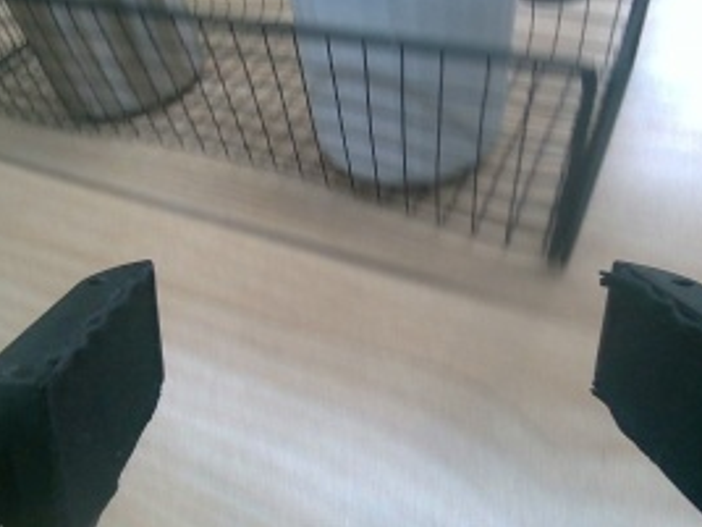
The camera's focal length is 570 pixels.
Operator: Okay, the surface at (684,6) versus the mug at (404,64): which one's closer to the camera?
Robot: the mug at (404,64)
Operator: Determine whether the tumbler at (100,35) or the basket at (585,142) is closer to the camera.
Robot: the basket
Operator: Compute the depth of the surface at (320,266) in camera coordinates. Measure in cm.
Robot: about 22.0 cm
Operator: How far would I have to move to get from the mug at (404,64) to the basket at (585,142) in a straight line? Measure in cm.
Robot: about 6.6 cm
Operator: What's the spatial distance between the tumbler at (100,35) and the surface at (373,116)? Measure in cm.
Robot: about 15.2 cm
